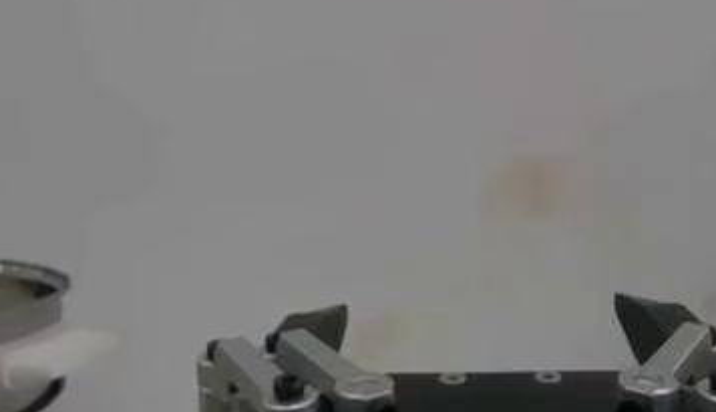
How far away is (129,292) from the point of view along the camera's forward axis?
0.77 metres

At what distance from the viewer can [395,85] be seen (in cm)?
71.0

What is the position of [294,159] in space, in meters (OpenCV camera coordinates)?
(-0.066, -0.051, 0.734)

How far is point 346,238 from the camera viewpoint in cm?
72.7

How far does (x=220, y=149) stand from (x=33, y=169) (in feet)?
0.71

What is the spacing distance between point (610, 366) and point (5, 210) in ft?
2.25

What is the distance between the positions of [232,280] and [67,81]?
0.953ft

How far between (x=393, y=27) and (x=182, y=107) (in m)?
0.25

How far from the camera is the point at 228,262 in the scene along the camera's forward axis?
2.475 ft

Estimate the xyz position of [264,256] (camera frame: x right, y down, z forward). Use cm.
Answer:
(-9.8, 5.3, 74.5)

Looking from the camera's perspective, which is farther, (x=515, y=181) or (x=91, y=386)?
(x=91, y=386)

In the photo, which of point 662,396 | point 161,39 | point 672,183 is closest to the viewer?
point 662,396

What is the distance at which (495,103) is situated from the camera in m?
0.69

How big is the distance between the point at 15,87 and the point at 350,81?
382mm

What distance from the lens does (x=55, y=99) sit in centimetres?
78.6

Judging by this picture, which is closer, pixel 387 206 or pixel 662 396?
pixel 662 396

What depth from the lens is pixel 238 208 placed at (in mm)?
749

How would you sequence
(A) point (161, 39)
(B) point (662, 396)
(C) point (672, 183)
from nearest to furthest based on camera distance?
(B) point (662, 396) < (C) point (672, 183) < (A) point (161, 39)

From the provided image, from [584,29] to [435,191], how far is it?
236mm

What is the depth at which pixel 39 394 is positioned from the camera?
465 mm

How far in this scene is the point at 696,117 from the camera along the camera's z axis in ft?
2.14

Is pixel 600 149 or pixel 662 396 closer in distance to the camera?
pixel 662 396

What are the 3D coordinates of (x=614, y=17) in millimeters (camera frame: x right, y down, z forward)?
(272, -201, 664)
